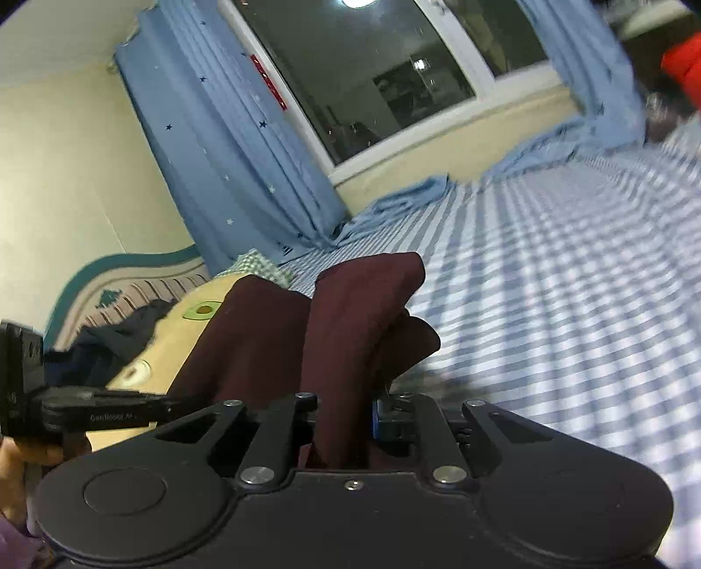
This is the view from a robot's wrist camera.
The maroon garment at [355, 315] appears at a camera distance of 151 mm.
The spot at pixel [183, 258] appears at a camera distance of 1642 mm.
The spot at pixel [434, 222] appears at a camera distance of 906 mm.
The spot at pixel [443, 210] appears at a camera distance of 983 mm.
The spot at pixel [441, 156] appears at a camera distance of 1204 mm.
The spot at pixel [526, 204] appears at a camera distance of 649 mm.
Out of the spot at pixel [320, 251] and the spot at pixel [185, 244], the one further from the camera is the spot at pixel [185, 244].
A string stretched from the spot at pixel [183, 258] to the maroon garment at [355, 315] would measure 1792 mm.
